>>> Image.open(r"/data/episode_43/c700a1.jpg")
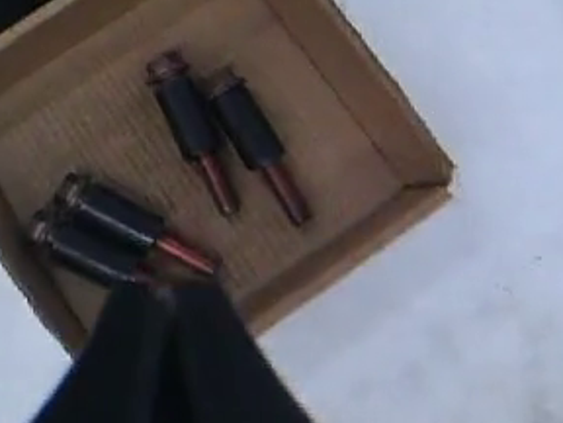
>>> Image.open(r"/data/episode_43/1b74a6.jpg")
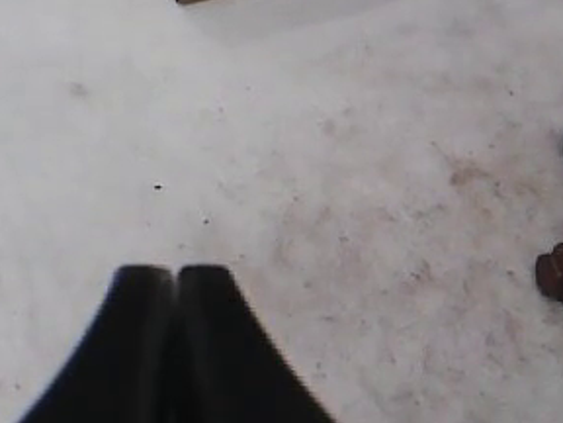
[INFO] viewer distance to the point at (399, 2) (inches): 16
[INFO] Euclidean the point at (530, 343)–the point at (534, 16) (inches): 6
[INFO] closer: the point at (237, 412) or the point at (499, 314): point at (237, 412)
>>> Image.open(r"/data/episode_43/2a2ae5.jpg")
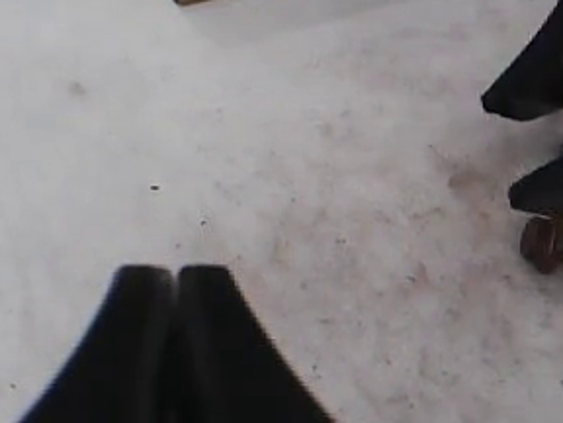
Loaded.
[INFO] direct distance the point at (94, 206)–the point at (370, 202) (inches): 4
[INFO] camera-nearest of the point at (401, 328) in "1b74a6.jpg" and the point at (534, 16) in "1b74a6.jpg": point at (401, 328) in "1b74a6.jpg"
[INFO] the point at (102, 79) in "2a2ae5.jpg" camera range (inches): 14
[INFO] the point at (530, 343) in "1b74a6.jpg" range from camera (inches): 13
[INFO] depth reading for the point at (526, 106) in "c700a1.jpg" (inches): 17
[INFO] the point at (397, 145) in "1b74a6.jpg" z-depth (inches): 14
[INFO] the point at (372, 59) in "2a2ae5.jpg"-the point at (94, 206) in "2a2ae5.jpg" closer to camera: point at (94, 206) in "2a2ae5.jpg"
